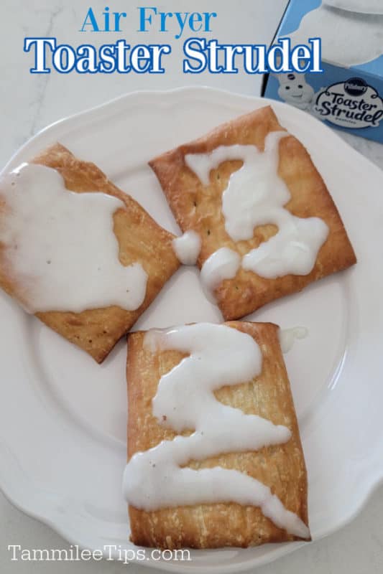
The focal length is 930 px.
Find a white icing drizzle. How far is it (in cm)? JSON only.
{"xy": [208, 427], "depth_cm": 45.6}
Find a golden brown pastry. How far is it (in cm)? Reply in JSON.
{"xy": [252, 463], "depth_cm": 45.3}
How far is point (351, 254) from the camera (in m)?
0.493
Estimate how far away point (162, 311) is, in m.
0.497
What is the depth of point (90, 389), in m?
0.482
